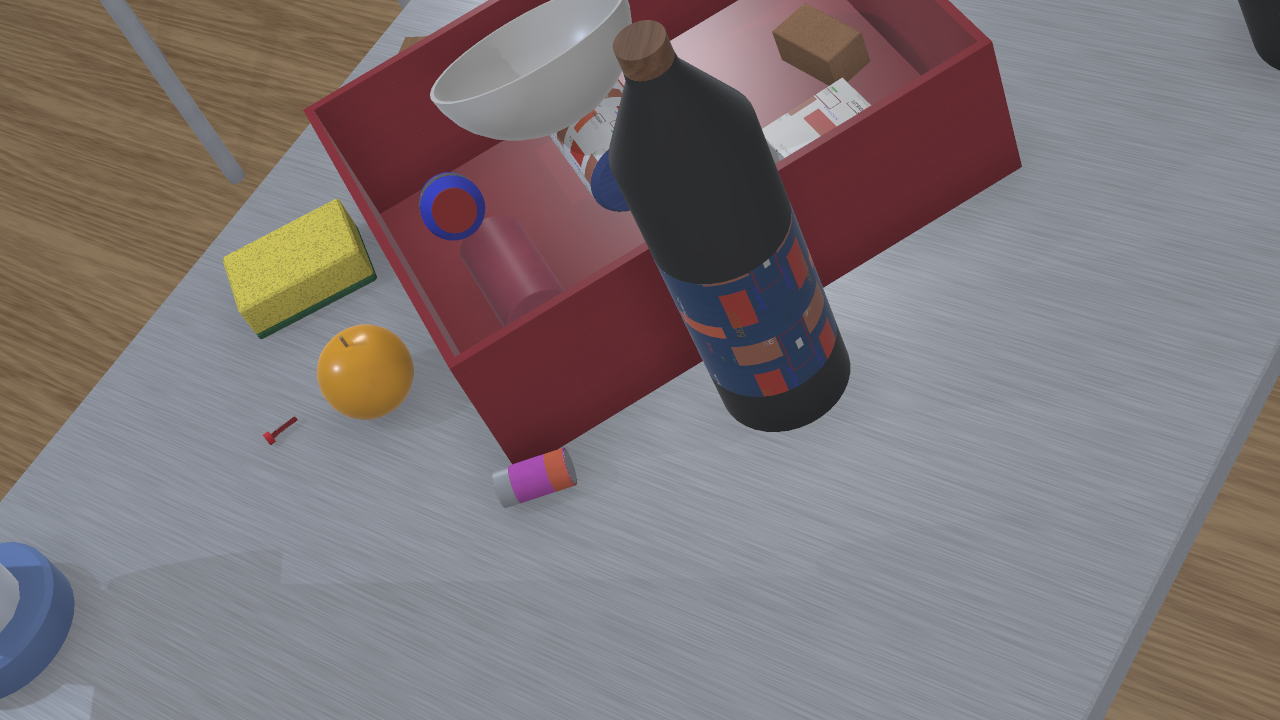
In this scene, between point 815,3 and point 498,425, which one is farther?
point 815,3

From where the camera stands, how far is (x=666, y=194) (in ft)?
3.459

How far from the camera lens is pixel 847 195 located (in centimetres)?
124.0

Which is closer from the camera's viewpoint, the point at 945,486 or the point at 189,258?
the point at 945,486

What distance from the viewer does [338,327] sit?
4.631ft

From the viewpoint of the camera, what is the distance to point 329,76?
10.297ft

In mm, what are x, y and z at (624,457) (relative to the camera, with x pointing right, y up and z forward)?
(-10, -64, 1255)

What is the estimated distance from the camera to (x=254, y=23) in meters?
3.291

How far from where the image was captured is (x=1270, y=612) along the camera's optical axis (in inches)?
81.49

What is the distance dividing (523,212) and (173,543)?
0.348 metres

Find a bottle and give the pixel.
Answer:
(724,236)

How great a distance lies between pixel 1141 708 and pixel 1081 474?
3.281 ft

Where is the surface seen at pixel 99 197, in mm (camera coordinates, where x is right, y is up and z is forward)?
(-890, 267, 3139)

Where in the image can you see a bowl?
(543, 88)

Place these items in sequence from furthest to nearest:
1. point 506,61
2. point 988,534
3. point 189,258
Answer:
1. point 189,258
2. point 506,61
3. point 988,534

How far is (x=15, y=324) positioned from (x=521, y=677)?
2066 mm

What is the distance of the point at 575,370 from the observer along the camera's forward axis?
4.053 feet

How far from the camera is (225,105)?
10.432 ft

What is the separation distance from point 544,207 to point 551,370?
22.4 centimetres
